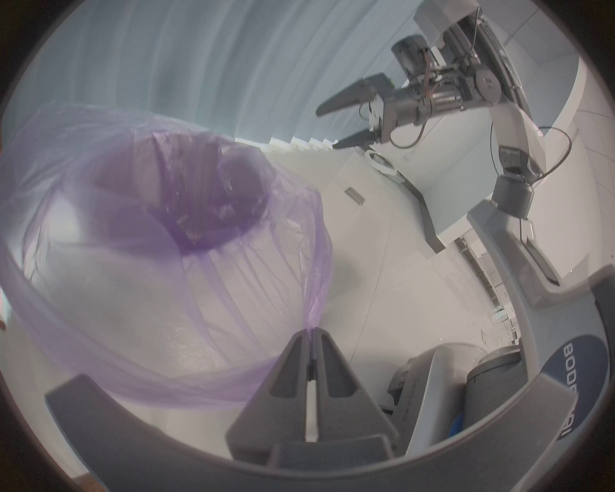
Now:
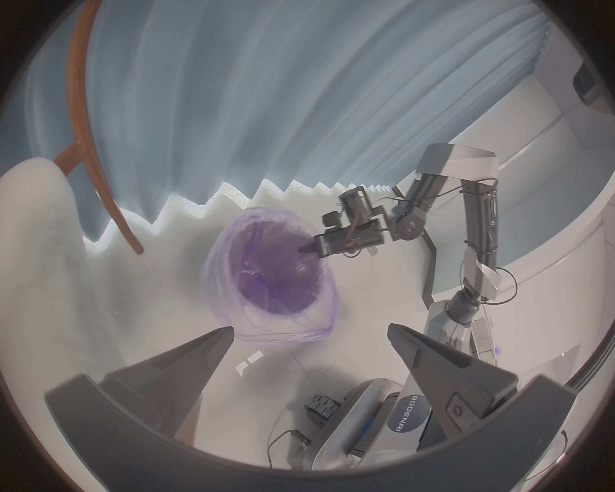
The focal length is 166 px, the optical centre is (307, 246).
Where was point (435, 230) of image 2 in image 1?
[415, 174]
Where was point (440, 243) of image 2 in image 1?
[424, 187]
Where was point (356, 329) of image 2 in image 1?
[372, 292]
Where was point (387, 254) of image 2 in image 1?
[375, 203]
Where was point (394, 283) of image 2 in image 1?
[394, 231]
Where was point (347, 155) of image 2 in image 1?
[295, 96]
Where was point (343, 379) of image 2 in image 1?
[378, 366]
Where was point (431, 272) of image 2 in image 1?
[426, 215]
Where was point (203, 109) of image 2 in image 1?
out of view
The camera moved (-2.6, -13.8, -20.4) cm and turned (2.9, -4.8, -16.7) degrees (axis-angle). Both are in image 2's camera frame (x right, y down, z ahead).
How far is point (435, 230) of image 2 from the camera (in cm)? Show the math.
Match in image 1: (415, 174)
Lens distortion: too large to triangulate
Depth by eye ≈ 182.4 cm
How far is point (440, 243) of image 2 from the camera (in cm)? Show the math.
Match in image 1: (424, 187)
Lens distortion: too large to triangulate
Depth by eye ≈ 182.1 cm
